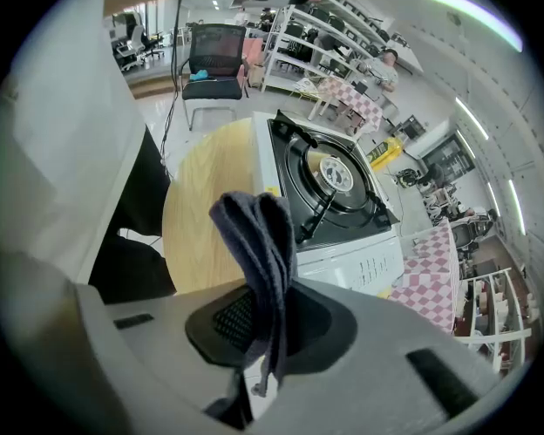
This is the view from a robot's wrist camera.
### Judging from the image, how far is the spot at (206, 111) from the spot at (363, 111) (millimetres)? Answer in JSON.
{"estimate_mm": 1985}

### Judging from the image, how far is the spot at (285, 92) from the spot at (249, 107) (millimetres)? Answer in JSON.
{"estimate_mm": 1152}

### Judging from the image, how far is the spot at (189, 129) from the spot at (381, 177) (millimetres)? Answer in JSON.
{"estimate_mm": 2929}

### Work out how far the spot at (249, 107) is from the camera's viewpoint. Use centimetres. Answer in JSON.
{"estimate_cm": 143.9}

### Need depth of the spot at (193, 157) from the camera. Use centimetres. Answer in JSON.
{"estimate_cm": 22.1}

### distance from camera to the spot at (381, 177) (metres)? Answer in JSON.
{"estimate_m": 1.875}

